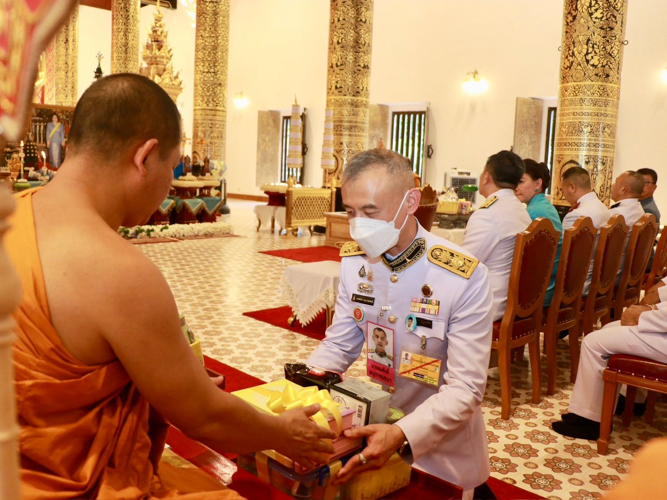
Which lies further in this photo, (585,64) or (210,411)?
(585,64)

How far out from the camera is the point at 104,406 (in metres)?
1.13

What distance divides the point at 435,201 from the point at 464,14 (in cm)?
923

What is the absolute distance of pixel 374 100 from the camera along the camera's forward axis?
1781 centimetres

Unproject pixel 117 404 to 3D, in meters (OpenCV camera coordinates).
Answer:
(-0.40, 0.29, 1.15)

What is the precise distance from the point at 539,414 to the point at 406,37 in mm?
14643

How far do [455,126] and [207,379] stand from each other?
1551 cm

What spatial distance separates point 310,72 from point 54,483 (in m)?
19.1

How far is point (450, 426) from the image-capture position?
1.83m

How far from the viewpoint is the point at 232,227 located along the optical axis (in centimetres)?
1266

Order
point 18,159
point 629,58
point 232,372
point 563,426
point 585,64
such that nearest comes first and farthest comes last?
point 563,426 → point 232,372 → point 585,64 → point 18,159 → point 629,58

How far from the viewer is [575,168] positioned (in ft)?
18.8

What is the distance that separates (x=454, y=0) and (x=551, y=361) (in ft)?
44.8

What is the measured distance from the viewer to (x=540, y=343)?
5.70 metres

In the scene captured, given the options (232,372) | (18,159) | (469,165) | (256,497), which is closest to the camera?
(256,497)

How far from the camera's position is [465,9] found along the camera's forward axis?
15561 mm

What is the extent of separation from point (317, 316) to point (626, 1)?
213 inches

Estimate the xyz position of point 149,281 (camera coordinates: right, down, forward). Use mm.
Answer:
(-317, 54, 1056)

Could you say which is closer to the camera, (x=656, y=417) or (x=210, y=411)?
(x=210, y=411)

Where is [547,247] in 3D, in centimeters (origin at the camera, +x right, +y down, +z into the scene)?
(135, -2, 391)

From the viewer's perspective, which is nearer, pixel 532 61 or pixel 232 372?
pixel 232 372

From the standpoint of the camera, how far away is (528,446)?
3.47m

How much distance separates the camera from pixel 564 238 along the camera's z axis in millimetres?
4065
